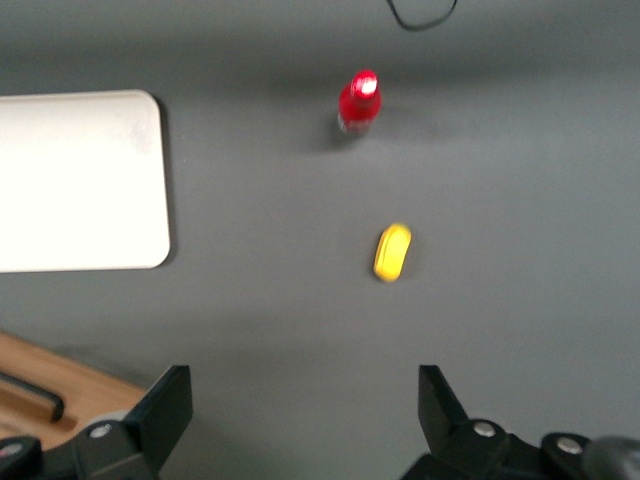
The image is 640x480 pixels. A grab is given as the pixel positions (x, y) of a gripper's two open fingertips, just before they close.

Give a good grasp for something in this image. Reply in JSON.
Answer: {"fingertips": [[371, 245], [408, 256]]}

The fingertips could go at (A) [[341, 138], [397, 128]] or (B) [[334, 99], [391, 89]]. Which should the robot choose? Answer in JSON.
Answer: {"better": "B", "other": "misses"}

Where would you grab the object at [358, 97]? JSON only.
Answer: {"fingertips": [[333, 112], [394, 85]]}

